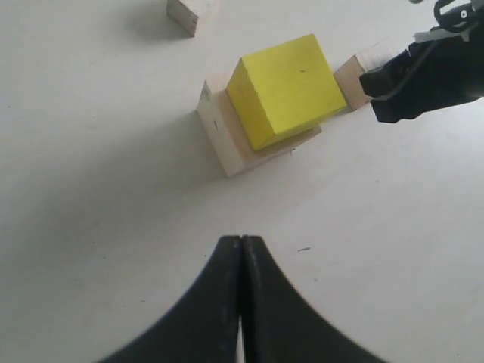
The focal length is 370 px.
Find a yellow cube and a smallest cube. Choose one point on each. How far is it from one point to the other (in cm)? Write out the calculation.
Yellow cube: pixel (283, 88), depth ≈ 26.0 cm
Smallest cube: pixel (190, 14), depth ≈ 37.1 cm
Difference across the image ≈ 12.4 cm
Depth difference = 37.1 - 26.0 = 11.1 cm
Distance = √(difference across the image² + depth difference²) = √(12.4² + 11.1²) = 16.6 cm
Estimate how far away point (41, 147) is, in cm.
35.0
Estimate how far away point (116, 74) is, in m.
0.378
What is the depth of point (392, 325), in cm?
39.0
